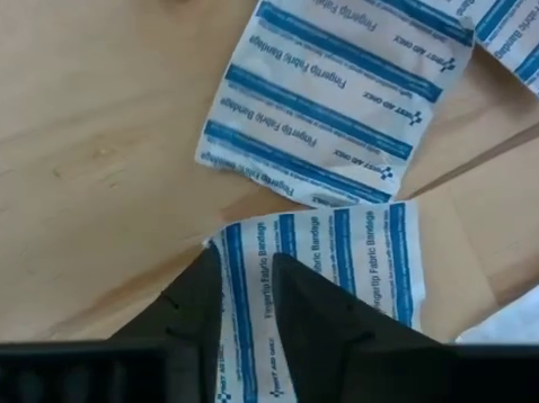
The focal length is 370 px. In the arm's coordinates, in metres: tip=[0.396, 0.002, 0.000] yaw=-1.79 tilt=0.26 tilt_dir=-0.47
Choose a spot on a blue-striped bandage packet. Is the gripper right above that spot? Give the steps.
Blue-striped bandage packet: at (524, 25)
Where the gripper would land: (249, 268)
Error right in the picture ≈ 0.068 m
Error up in the picture ≈ 0.065 m
Picture right, in the arm's axes = (cos(yaw), sin(yaw)) = (cos(-1.79), sin(-1.79)) = (-0.217, -0.976)
Picture up, in the arm's axes = (-sin(yaw), cos(yaw)) = (0.976, -0.217)
Move = error right · picture right + error up · picture up = 0.068 · (-0.217, -0.976) + 0.065 · (0.976, -0.217) = (0.049, -0.080) m
New position = tip + move = (0.396, 0.002) + (0.049, -0.080) = (0.445, -0.078) m
Length of the move = √(0.049² + (-0.080)²) = 0.094 m
Lined up (within 0.02 m)? 0.094 ≥ 0.02, so no
